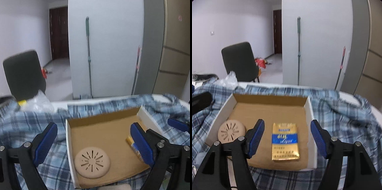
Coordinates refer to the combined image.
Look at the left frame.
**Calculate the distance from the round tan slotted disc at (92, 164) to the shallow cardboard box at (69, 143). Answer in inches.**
approx. 2.9 inches

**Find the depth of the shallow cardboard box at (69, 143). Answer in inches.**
approx. 8.5 inches

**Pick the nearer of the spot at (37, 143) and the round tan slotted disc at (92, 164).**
the spot at (37, 143)

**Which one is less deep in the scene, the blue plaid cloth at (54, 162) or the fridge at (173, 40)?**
the blue plaid cloth

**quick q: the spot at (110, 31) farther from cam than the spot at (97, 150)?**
yes

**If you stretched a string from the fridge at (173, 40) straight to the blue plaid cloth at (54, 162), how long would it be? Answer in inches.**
approx. 46.6 inches

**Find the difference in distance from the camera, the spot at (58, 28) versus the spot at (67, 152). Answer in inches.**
approx. 111.4 inches

